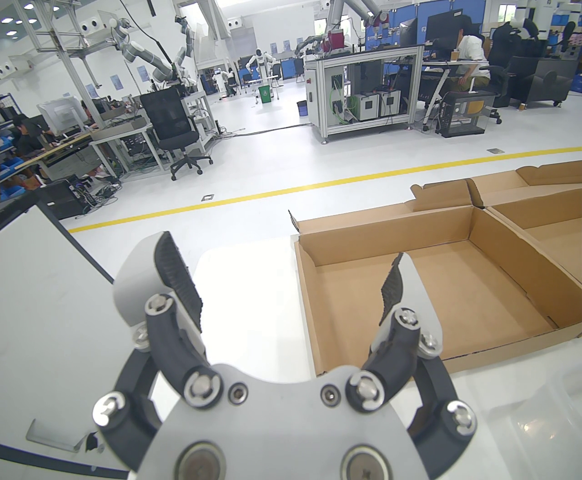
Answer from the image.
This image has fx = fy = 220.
Is it the case that pixel [306, 357] is closer to the camera than pixel [126, 228]?
Options: No | Yes
Yes
Distance from pixel [482, 292] to pixel [126, 228]?
Options: 13.1 feet | 9.0 feet
9.0 feet
dist pixel [179, 179] to pixel [383, 88]?
Options: 4.8 feet | 21.7 feet | 10.2 feet
10.2 feet
does the camera sit more than 30 feet from pixel [178, 29]
Options: No | Yes
No
